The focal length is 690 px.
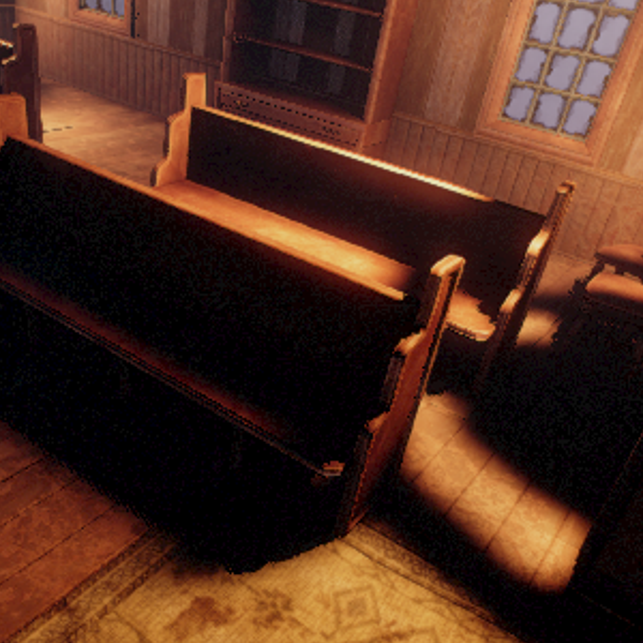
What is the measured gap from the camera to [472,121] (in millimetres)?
7183

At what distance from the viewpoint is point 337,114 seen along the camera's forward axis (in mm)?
7336

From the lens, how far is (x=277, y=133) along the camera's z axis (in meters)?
5.14

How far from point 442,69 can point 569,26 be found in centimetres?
3482

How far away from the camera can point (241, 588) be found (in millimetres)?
2818

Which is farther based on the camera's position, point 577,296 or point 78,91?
point 78,91

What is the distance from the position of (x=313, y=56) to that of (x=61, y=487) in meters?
5.57

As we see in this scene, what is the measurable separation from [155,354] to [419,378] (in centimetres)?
130

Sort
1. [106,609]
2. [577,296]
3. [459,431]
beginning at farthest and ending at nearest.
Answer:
[577,296] → [459,431] → [106,609]

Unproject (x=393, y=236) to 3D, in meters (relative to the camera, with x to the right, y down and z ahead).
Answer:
(0.47, -0.57, 4.91)

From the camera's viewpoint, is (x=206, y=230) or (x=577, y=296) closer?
(x=206, y=230)

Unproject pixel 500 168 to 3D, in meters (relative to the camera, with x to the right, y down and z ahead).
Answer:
(1.73, -1.48, 7.14)

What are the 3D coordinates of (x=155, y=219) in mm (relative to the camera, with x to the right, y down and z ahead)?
(-912, -539, 3687)

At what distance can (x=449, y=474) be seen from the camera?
3802mm

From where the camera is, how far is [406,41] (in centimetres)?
719

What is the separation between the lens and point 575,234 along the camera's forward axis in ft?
22.9

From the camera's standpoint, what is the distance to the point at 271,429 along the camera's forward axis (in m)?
3.03

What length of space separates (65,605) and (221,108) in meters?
6.49

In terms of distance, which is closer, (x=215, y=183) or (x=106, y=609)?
(x=106, y=609)

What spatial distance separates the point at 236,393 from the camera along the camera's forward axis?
3.23 meters

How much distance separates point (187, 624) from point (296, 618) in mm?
450

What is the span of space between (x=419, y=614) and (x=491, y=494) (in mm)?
1023

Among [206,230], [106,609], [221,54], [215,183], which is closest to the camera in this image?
[106,609]
